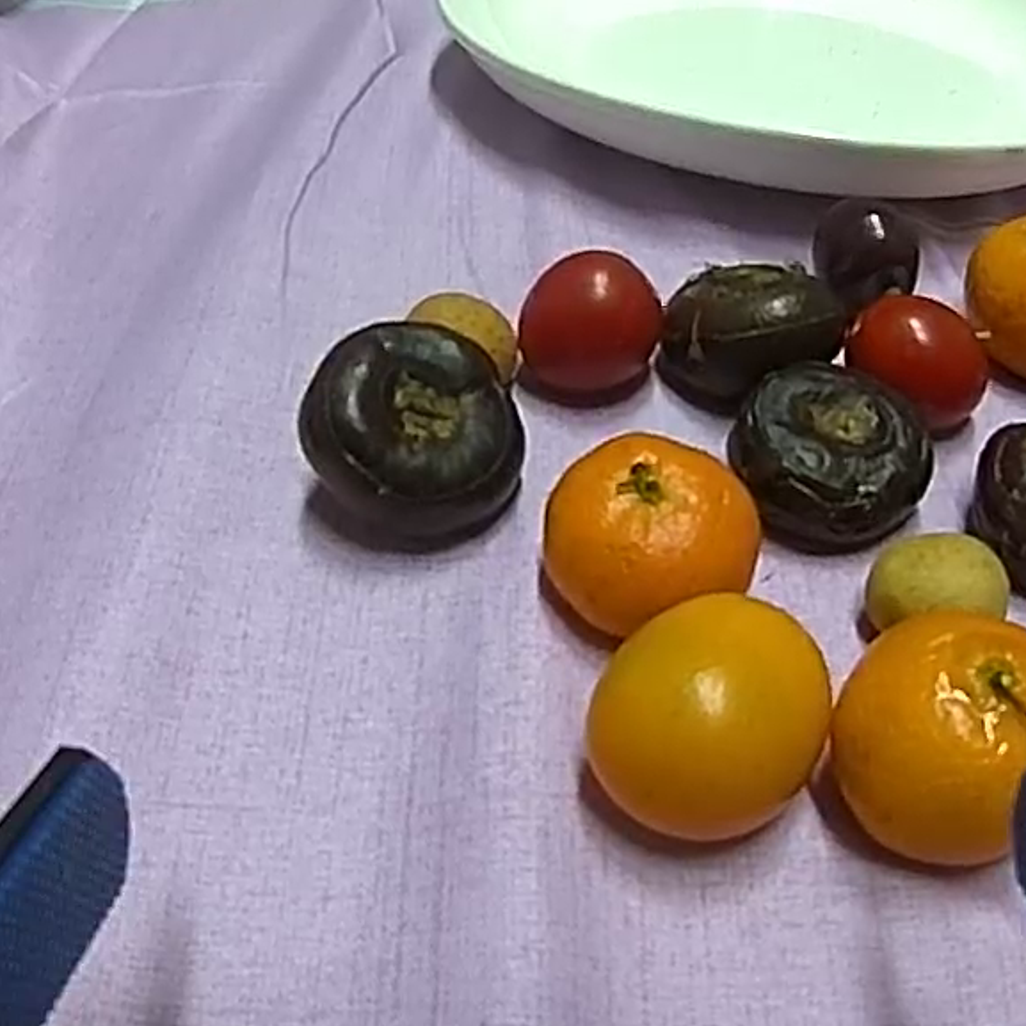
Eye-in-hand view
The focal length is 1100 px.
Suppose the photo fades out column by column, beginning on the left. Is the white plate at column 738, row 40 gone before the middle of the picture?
No.

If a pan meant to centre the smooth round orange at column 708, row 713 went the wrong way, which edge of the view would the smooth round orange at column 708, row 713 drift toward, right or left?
Right.

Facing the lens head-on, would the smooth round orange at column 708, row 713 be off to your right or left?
Left.

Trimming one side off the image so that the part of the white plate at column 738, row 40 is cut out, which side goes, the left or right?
Right.

